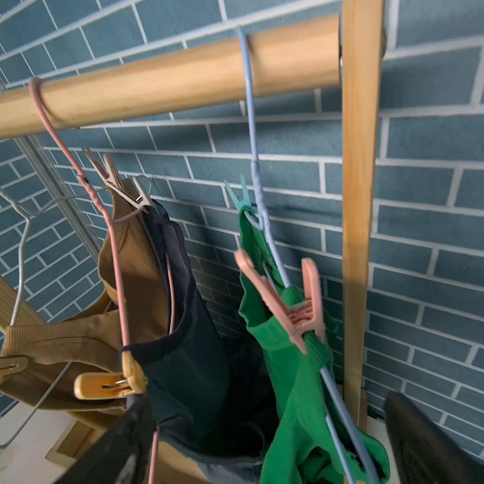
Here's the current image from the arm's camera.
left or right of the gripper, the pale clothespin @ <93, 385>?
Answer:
left
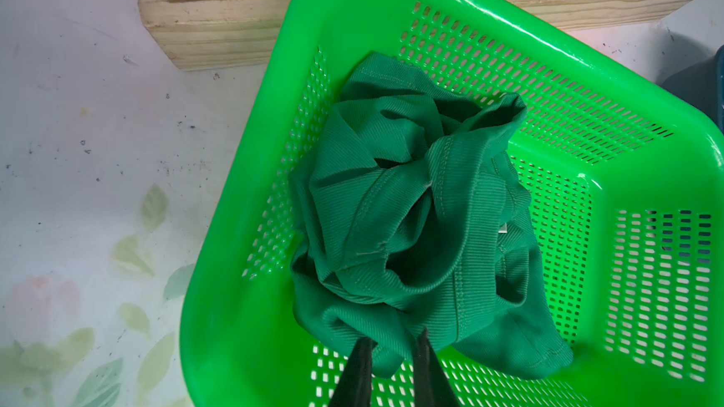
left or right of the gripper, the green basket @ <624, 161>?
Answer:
right
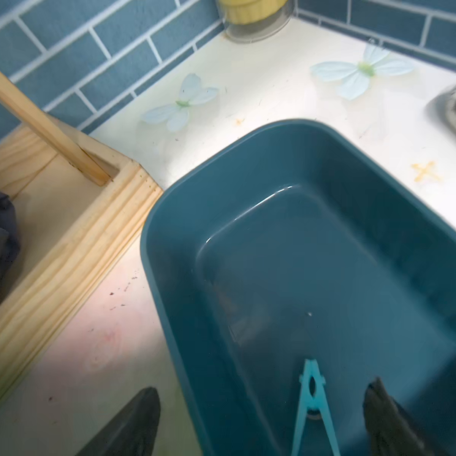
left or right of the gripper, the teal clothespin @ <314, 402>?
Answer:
right
